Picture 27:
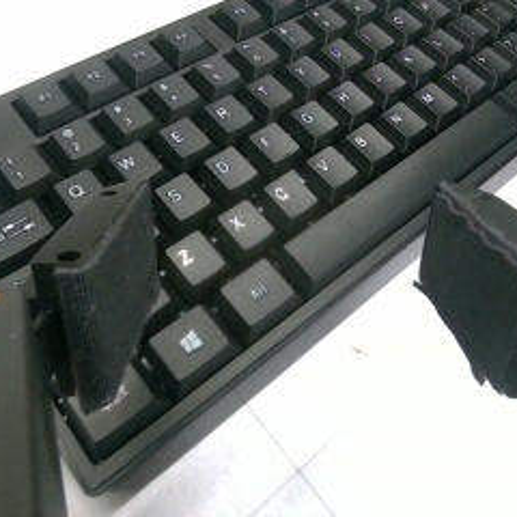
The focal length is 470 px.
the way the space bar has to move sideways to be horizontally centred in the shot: left.
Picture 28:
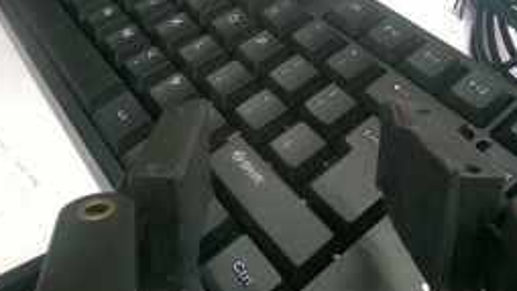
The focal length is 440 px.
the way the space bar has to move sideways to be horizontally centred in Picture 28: right.
